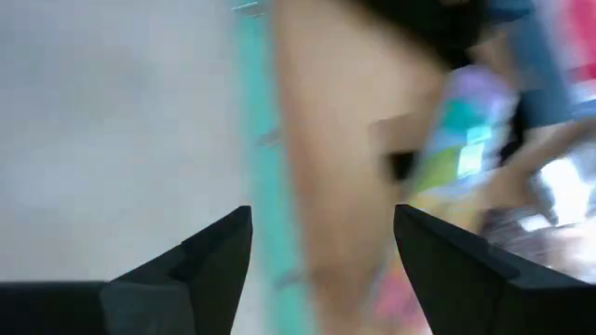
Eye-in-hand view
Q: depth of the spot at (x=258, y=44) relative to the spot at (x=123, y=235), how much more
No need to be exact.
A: The gap is 4 cm.
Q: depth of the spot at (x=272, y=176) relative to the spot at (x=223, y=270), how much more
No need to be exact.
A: The gap is 15 cm.
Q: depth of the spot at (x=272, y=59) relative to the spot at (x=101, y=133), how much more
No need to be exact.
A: The gap is 4 cm.
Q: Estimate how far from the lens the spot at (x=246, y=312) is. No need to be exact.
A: Maybe 21 cm.
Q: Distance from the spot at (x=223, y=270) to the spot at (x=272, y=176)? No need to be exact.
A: Roughly 15 cm in a straight line.
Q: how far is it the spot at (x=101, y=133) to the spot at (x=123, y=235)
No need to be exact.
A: It comes to 7 cm.
